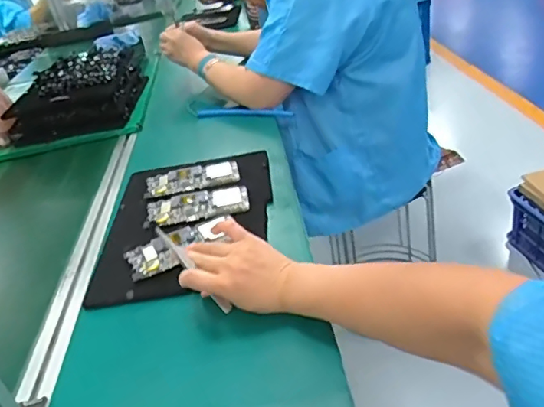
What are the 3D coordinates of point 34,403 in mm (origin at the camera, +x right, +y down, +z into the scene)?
(-238, 200, 501)

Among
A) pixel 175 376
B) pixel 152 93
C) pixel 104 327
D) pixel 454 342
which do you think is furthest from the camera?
pixel 152 93

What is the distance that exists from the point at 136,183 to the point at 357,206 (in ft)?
1.663

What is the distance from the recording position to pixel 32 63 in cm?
159.6

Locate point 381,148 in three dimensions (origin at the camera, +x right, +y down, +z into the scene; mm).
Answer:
(232, -117, 1059)

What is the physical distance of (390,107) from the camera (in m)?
1.019

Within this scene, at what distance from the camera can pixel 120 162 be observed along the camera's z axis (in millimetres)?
934

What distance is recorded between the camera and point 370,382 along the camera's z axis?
1141mm

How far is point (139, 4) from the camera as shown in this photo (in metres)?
2.189

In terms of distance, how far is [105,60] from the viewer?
112.2 centimetres

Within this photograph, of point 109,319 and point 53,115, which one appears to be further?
point 53,115

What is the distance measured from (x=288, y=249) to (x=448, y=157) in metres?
0.663

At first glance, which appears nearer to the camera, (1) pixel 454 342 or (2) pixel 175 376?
(1) pixel 454 342

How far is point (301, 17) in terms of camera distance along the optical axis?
3.006 feet

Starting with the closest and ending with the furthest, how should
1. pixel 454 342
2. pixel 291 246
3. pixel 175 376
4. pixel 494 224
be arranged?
pixel 454 342 < pixel 175 376 < pixel 291 246 < pixel 494 224

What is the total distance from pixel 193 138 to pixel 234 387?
0.586 m

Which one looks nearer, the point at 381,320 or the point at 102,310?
the point at 381,320

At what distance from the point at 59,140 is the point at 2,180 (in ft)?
0.456

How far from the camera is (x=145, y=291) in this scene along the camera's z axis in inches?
24.05

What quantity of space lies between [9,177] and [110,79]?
0.291m

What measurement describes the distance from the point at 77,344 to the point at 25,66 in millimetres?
1297

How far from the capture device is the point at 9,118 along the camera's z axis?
1045 mm

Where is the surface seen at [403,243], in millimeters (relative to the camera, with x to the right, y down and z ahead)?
(404, 124, 1541)
